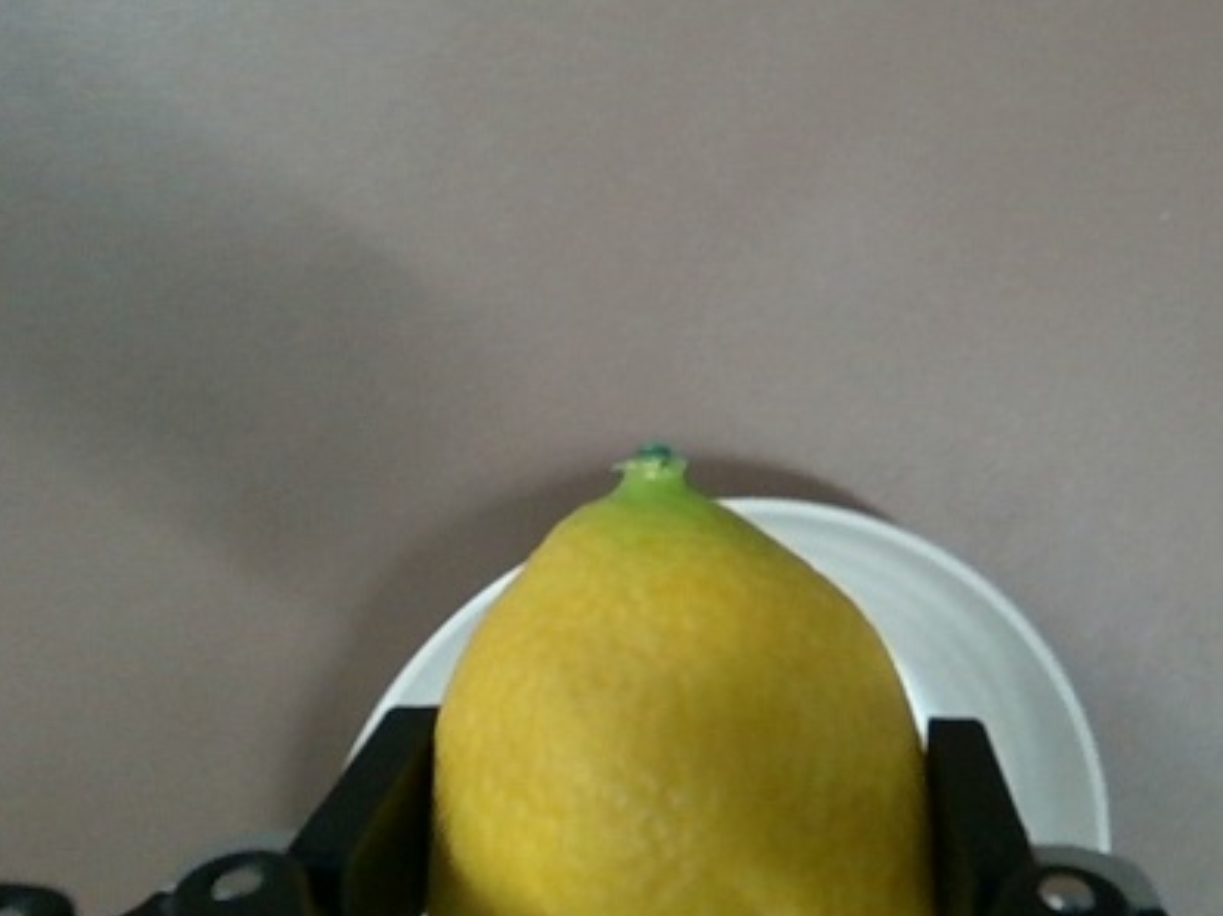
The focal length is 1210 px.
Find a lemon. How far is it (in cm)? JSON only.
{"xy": [678, 886], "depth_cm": 12.6}
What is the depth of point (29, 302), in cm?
27.8
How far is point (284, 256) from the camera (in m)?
0.288
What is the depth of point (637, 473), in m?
0.175
